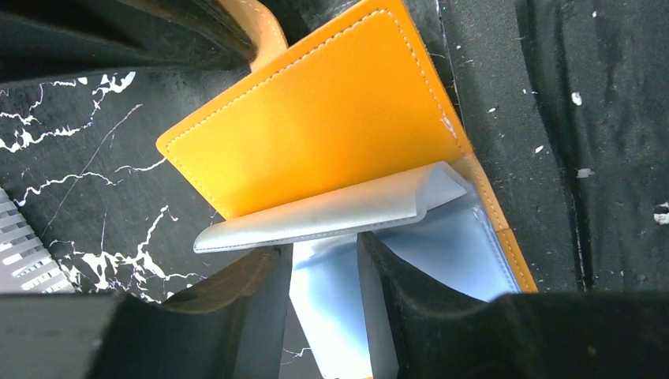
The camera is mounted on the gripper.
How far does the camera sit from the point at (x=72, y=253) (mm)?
The depth is 233 mm.
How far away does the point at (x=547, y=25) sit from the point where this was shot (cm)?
Depth: 11.2 cm.
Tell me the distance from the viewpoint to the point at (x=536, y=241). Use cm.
It's about 13.7 cm away.
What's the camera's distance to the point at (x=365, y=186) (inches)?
I'd estimate 4.3 in.
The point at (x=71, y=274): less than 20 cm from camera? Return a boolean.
false
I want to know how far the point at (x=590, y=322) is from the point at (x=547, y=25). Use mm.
They're about 116 mm apart.
